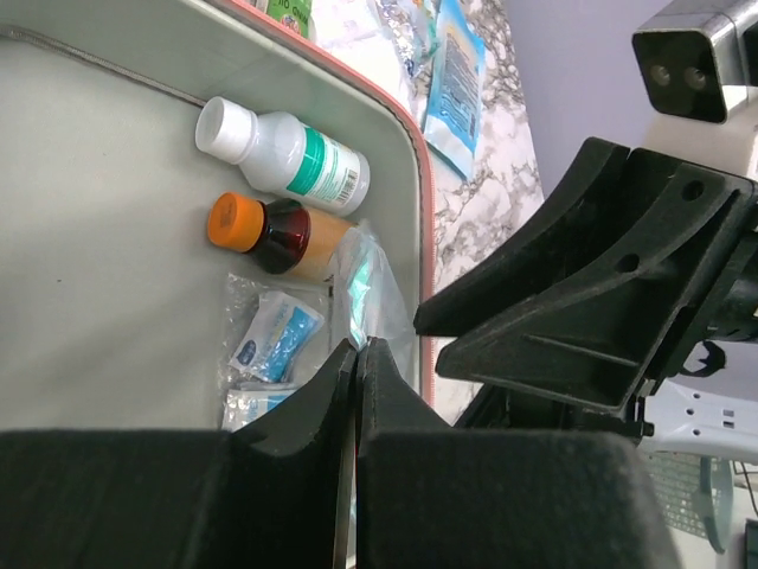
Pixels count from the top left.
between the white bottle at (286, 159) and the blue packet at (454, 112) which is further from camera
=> The blue packet is deeper.
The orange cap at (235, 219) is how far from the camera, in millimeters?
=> That's 231 millimeters.
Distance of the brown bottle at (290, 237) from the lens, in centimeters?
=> Looks like 25.0 centimeters.
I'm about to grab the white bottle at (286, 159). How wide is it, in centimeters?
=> About 4.3 centimeters, judging by the image.
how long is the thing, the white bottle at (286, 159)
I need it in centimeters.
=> It measures roughly 10.2 centimeters.
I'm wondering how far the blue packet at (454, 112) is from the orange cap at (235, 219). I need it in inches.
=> They're about 11.9 inches apart.
